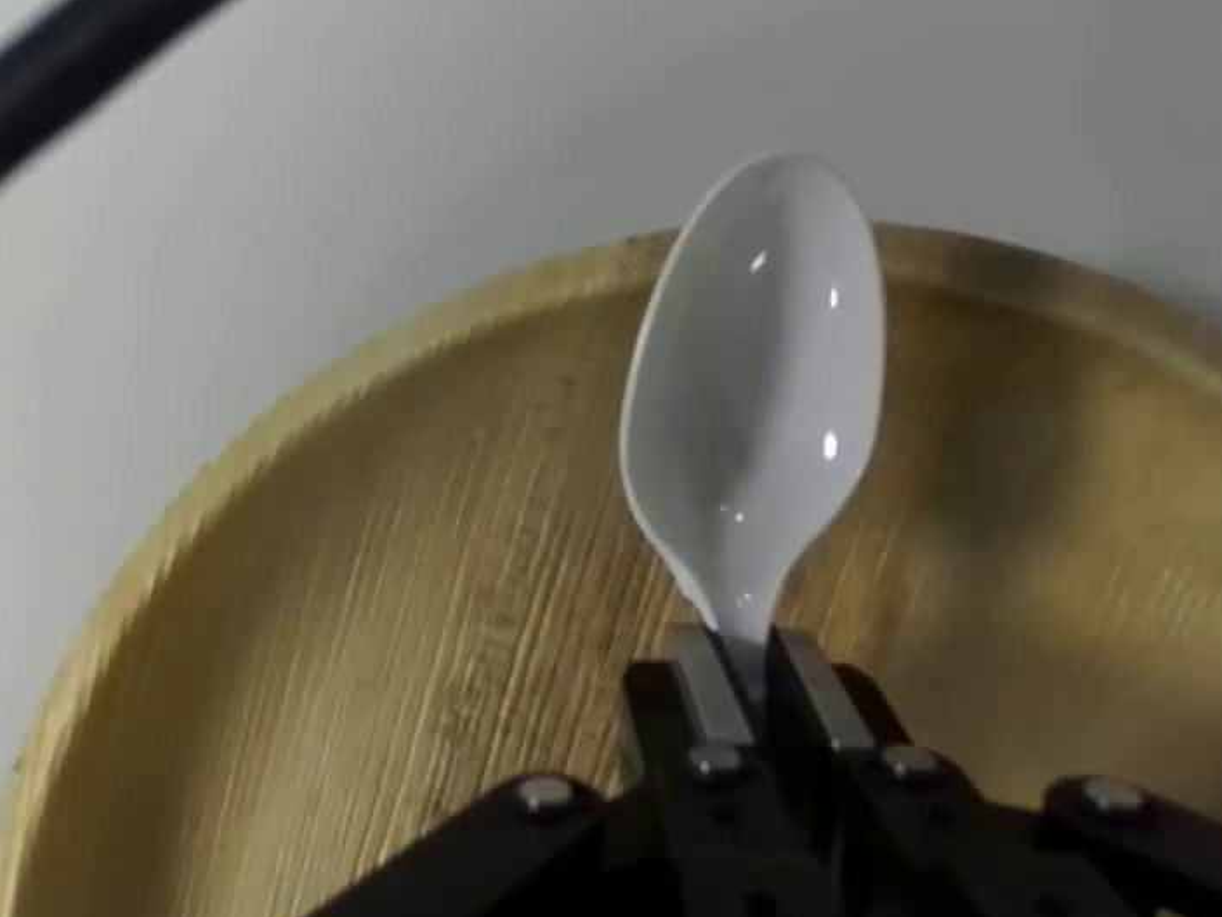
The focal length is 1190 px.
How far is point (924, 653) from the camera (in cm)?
20.7
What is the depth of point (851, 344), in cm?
16.6
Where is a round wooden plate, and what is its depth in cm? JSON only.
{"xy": [320, 723], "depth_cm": 21.0}
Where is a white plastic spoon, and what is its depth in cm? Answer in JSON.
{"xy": [762, 374], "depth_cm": 16.9}
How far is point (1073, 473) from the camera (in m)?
0.201
